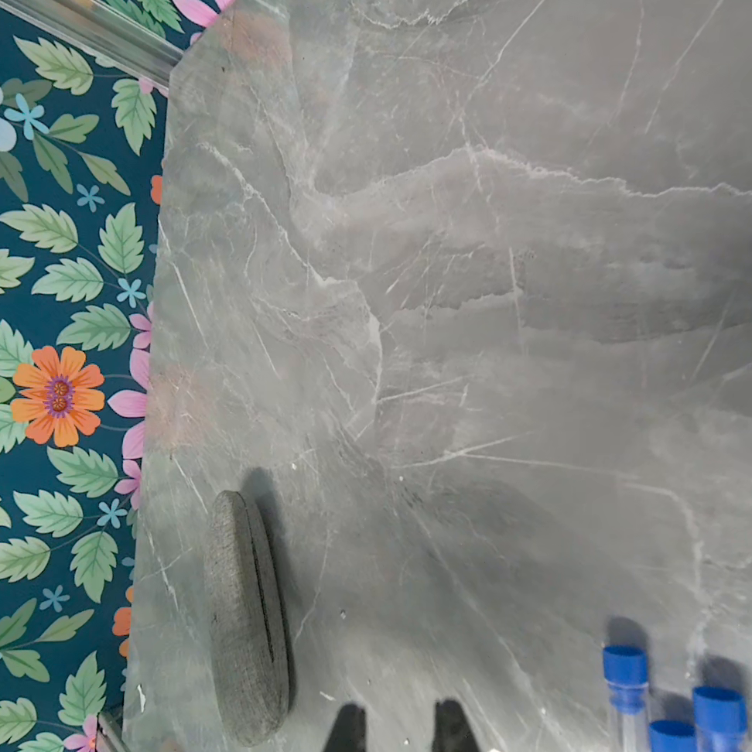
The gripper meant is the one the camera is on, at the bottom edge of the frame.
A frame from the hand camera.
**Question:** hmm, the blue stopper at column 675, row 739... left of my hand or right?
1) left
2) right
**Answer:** 2) right

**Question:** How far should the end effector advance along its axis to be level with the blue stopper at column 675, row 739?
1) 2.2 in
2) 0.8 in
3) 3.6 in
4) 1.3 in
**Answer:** 1) 2.2 in

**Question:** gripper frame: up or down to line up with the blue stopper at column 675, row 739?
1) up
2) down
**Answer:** 2) down

